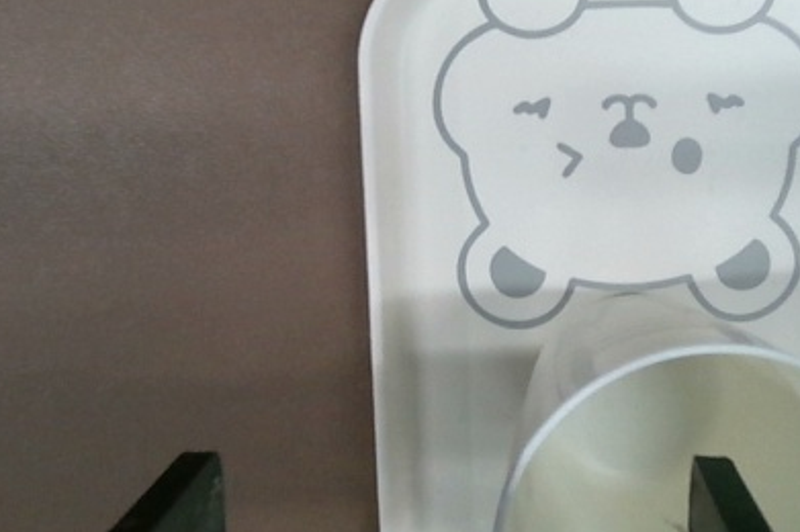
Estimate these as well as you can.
**Question:** can u tell if the white cup seen at <647, 385> is left or right of gripper
Return JSON.
**Answer:** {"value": "right"}

**Question:** How far into the scene is the white cup seen at <647, 385>, counting from the camera? I need it in inches. Return JSON.
**Answer:** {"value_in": 8.5}

